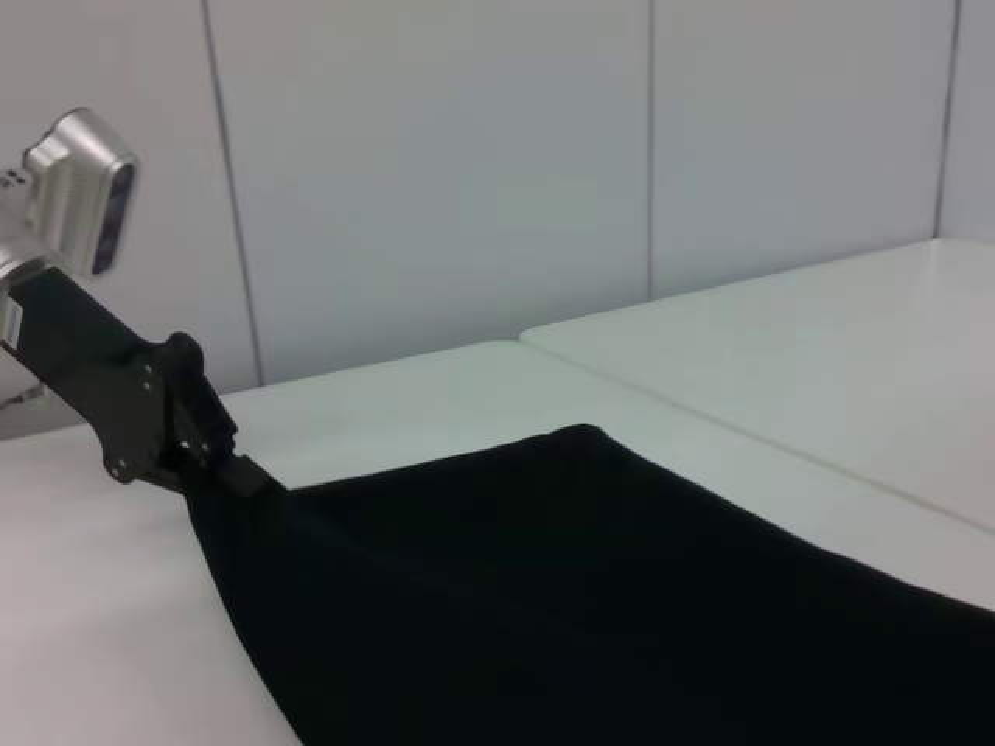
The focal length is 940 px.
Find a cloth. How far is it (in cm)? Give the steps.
Pixel: (544, 589)
Edge pixels: (218, 586), (907, 584)
Size in pixels = √((907 − 218)² + (586 − 584)²) = 689 px
True size ≈ 30.9 cm
Depth = focal length × true size ÷ size in pixels = 940 × 30.9 ÷ 689 = 42.2 cm
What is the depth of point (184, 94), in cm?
72.6
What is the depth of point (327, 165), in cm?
78.6
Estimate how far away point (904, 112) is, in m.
1.034
